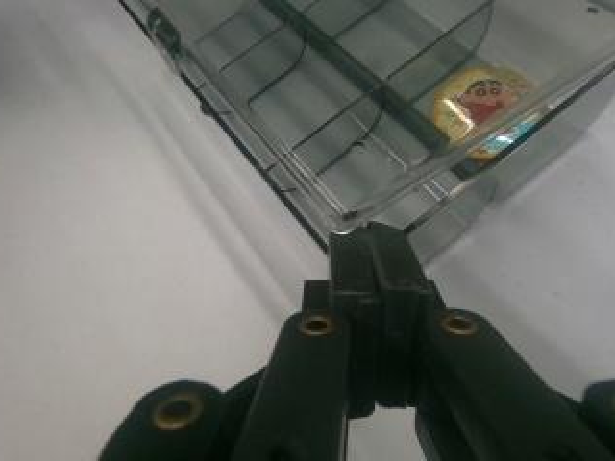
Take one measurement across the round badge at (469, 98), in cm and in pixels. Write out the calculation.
True size: about 4.0 cm
Endpoints: (434, 123), (510, 71)
Apparent size = sqrt((510 - 434)^2 + (123 - 71)^2) = 92 px
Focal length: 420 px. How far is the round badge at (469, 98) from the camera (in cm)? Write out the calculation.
Depth = focal length * true size / apparent size = 420 * 4.0 / 92 = 18.3 cm
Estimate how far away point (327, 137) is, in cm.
19.0
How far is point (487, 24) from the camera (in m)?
0.182
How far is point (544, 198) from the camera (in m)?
0.162
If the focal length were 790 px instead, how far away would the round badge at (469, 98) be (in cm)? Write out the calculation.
Depth = focal length * true size / apparent size = 790 * 4.0 / 92 = 34.3 cm
